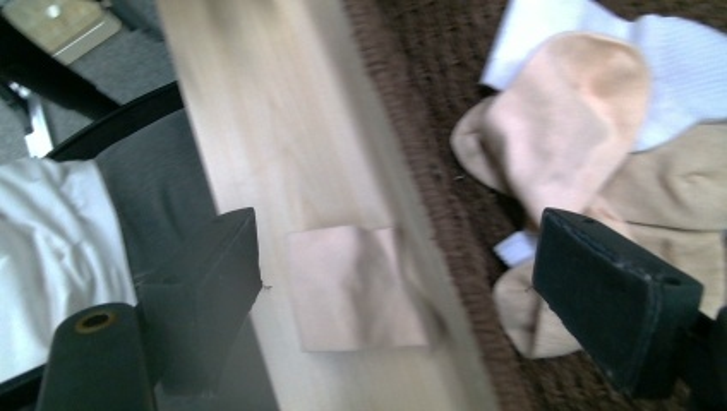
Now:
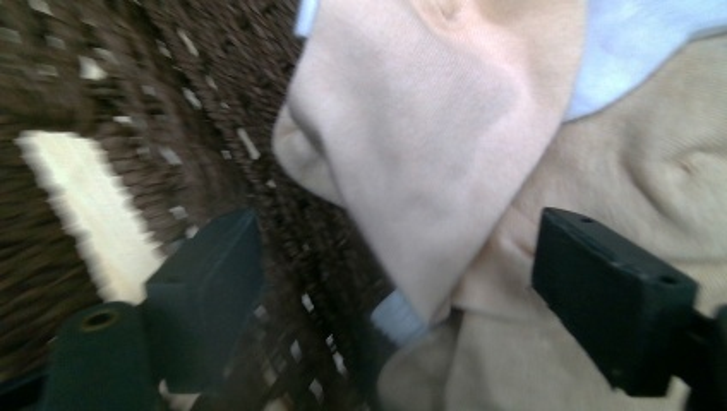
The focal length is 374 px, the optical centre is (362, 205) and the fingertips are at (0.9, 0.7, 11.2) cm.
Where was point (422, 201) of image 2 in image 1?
[560, 177]
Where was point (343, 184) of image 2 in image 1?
[512, 163]
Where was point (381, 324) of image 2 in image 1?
[500, 253]
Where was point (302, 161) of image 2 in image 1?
[471, 152]
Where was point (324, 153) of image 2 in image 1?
[497, 148]
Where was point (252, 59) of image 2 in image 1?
[443, 90]
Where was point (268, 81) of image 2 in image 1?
[450, 104]
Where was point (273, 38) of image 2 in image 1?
[458, 81]
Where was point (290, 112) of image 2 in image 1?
[474, 123]
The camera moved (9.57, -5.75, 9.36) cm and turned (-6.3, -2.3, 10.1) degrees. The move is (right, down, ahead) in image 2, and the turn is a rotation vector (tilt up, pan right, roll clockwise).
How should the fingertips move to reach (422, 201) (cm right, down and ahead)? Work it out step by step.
Same point in image 1: (560, 177)
Lens distortion: small
Without the rotation = (560, 177) rotated by (6.3, 2.3, -10.1) degrees = (572, 97)
Parallax in x = 572 - 422 = 150 px
Pixels from centre = 572 - 362 = 210 px
Depth = (focal length · move right - pixels from centre · move ahead) / parallax = (374 · 9.57 - 210 · 9.36) / 150 = (3579.18 - 1965.6) / 150 = 1613.58 / 150 = 10.8 cm
Right of the camera = (x - centre x) · depth / focal length = (422 - 362) · 10.8 / 374 = 1.7 cm
Down from the camera = (y - centre y) · depth / focal length = (201 - 205) · 10.8 / 374 = -0.1 cm
Offset = (right, down, depth) - fingertips = (1.7, -0.1, 10.8) - (0.9, 0.7, 11.2) = (0.8, -0.8, -0.4) cm
Between the fingers? yes
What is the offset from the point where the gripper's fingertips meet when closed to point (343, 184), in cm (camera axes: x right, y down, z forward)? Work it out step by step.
Same point in image 1: (512, 163)
Lens distortion: small
Without the rotation = (512, 163) rotated by (6.3, 2.3, -10.1) degrees = (519, 91)
Parallax in x = 519 - 343 = 176 px
Pixels from centre = 519 - 362 = 157 px
Depth = (focal length · move right - pixels from centre · move ahead) / parallax = (374 · 9.57 - 157 · 9.36) / 176 = (3579.18 - 1469.52) / 176 = 2109.66 / 176 = 12.0 cm
Right of the camera = (x - centre x) · depth / focal length = (343 - 362) · 12.0 / 374 = -0.6 cm
Down from the camera = (y - centre y) · depth / focal length = (184 - 205) · 12.0 / 374 = -0.7 cm
Offset = (right, down, depth) - fingertips = (-0.6, -0.7, 12.0) - (0.9, 0.7, 11.2) = (-1.5, -1.4, 0.8) cm
Between the fingers? maybe
